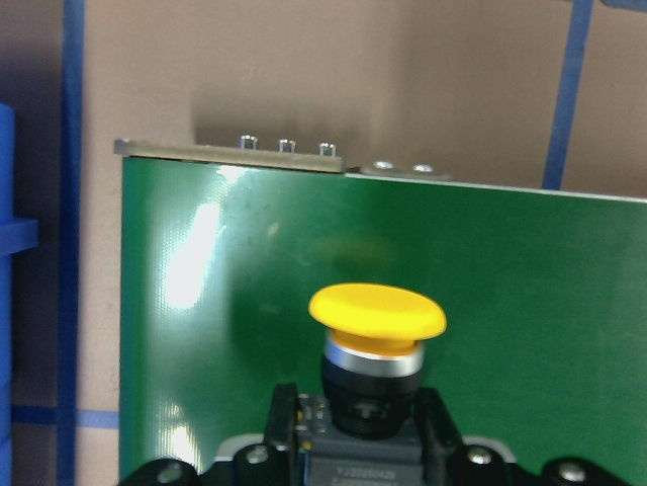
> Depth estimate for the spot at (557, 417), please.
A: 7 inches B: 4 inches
A
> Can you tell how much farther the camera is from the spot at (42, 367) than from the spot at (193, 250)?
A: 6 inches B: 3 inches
B
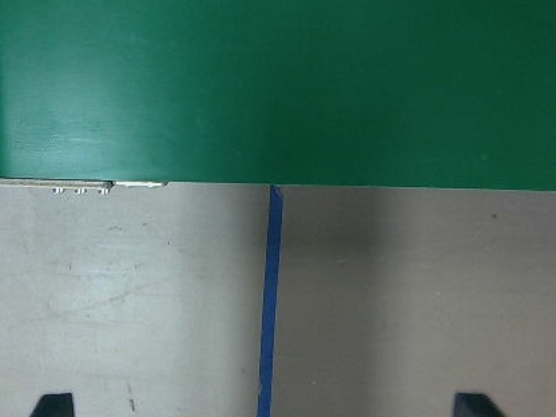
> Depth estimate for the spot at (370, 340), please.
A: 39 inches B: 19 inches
B
